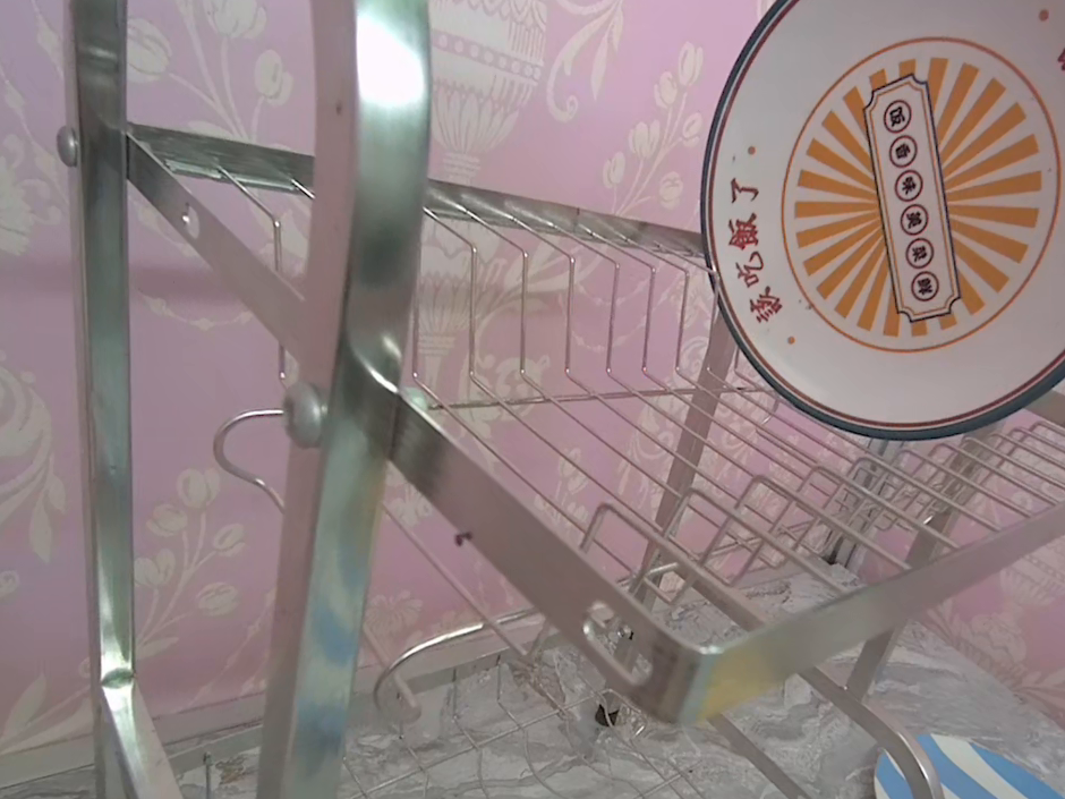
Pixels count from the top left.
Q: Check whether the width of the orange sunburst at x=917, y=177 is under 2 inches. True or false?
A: false
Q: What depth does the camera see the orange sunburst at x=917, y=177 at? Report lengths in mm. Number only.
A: 341
